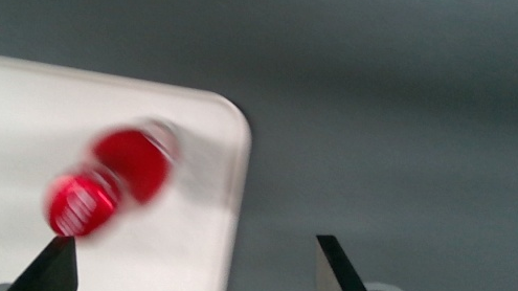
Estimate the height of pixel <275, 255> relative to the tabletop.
0.0 cm
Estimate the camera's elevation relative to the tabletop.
35.1 cm
